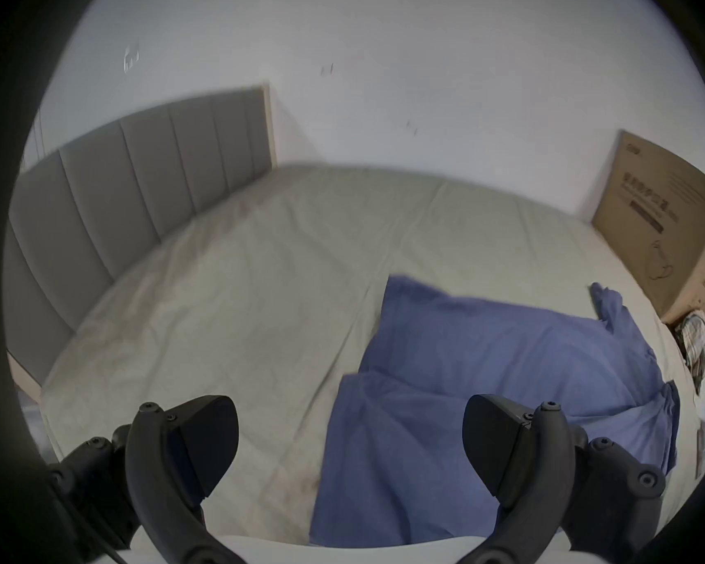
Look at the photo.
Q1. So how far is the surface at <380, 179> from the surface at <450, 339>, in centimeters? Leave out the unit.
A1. 61.4

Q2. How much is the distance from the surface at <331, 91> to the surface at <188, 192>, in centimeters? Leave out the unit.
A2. 63.8

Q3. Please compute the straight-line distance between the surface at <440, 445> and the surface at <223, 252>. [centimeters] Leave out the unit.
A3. 46.0

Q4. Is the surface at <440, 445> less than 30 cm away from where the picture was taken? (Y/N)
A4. Y

